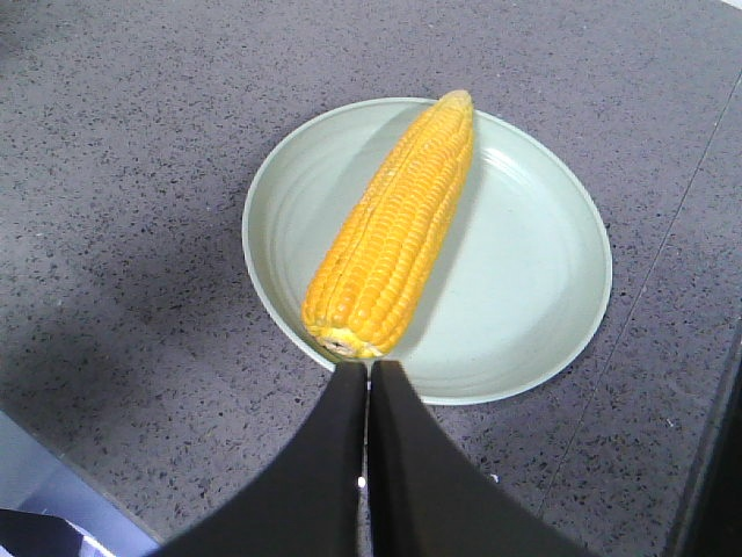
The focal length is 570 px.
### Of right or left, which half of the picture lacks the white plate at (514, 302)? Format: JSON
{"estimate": "left"}

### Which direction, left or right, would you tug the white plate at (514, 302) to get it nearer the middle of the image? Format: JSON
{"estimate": "left"}

